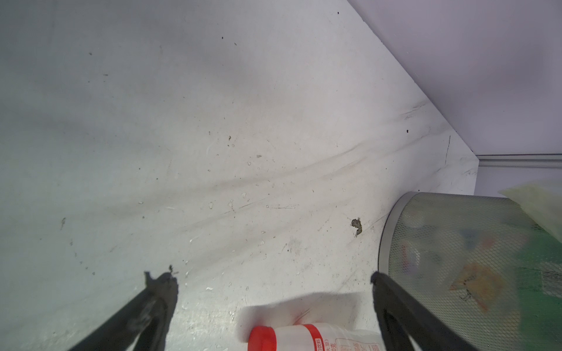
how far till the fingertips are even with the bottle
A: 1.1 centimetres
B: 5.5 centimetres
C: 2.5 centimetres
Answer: B
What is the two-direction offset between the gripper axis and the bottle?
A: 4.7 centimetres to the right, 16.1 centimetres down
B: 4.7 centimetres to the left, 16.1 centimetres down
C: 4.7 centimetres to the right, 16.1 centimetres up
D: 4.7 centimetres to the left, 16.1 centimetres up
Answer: A
